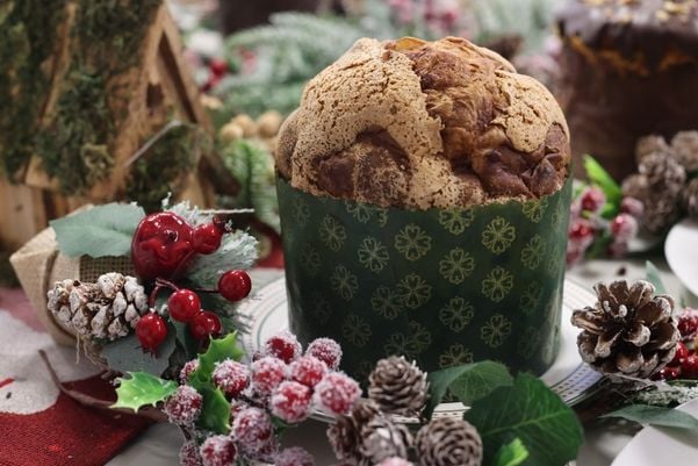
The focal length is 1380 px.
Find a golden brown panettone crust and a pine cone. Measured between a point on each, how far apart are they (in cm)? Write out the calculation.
Golden brown panettone crust: at (425, 128), depth ≈ 78.5 cm
Pine cone: at (627, 330), depth ≈ 79.1 cm
Difference across the image ≈ 16.4 cm
Depth difference = 79.1 − 78.5 = 0.6 cm
Straight-line distance = √(difference across the image² + depth difference²) = √(16.4² + 0.6²) = 16.4 cm
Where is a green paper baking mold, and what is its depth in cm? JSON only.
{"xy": [427, 279], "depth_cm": 79.1}
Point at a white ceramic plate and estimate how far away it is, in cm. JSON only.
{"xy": [556, 375], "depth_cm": 84.0}
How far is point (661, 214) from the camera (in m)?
1.086
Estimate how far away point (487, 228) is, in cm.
78.5
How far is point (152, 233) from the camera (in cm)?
82.1
